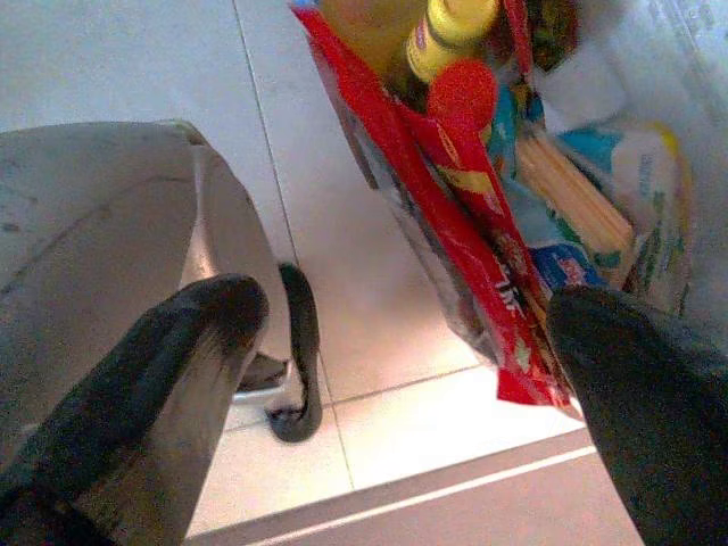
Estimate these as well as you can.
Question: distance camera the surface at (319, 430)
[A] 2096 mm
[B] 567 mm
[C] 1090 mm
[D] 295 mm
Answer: B

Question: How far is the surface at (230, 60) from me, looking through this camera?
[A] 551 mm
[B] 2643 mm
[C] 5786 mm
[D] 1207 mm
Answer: A

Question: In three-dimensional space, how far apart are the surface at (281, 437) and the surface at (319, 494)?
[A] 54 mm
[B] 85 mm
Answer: B

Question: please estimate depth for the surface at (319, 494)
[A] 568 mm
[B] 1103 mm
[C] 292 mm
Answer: A

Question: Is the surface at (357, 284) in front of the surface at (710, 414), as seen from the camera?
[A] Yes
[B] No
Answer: B

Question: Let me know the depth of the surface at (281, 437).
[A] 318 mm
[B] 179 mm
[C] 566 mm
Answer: C

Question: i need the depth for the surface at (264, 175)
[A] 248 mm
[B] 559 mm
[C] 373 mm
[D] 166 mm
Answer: B

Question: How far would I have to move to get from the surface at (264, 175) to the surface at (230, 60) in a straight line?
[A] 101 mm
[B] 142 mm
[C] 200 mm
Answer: B

